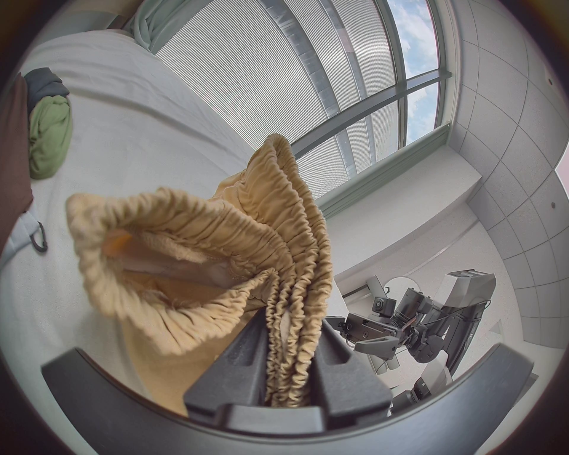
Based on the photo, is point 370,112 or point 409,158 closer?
point 370,112

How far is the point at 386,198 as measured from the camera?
181.5 centimetres

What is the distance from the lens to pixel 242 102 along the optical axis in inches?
34.96

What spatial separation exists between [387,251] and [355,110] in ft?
5.85

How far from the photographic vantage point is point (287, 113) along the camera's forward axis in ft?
3.52

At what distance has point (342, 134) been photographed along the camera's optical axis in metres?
1.29

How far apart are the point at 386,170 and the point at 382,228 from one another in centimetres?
75.3

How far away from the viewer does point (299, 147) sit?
130.9cm

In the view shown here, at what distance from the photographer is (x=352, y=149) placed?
1.46m

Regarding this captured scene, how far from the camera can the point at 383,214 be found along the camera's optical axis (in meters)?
1.79

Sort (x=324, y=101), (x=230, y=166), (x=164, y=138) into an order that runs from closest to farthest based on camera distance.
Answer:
(x=164, y=138), (x=230, y=166), (x=324, y=101)

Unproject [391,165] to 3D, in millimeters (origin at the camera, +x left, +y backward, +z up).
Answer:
(-1353, -1610, 784)

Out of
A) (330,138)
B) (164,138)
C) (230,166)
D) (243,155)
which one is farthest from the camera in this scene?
(330,138)

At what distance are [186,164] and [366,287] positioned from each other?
8.414 ft

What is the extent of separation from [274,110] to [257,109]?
13.3 centimetres

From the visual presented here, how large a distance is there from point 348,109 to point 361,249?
159.6 cm

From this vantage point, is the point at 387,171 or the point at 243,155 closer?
the point at 243,155

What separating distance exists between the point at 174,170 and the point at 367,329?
1.584 ft

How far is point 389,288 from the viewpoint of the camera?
78.36 inches

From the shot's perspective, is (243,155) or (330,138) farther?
(330,138)

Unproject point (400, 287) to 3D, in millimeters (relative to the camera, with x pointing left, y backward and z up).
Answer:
(-1807, -1917, -921)

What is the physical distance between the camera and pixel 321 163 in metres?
1.52

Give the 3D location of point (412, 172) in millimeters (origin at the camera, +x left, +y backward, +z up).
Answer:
(-1814, -1700, 778)
